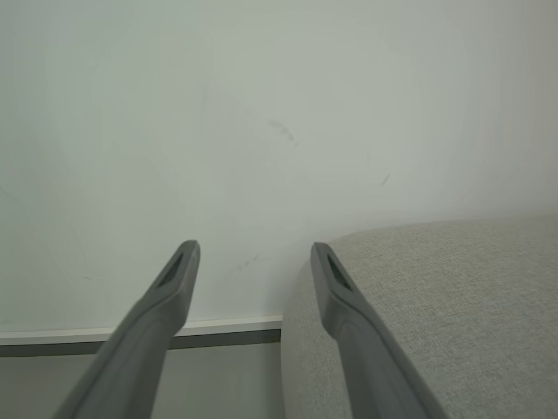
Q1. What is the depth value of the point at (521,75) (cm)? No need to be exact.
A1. 41 centimeters

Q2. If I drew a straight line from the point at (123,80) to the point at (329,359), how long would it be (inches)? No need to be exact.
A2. 15 inches

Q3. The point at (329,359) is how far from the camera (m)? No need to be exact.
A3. 0.22 meters

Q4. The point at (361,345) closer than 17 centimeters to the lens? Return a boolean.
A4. True

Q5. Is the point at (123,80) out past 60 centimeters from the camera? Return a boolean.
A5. False

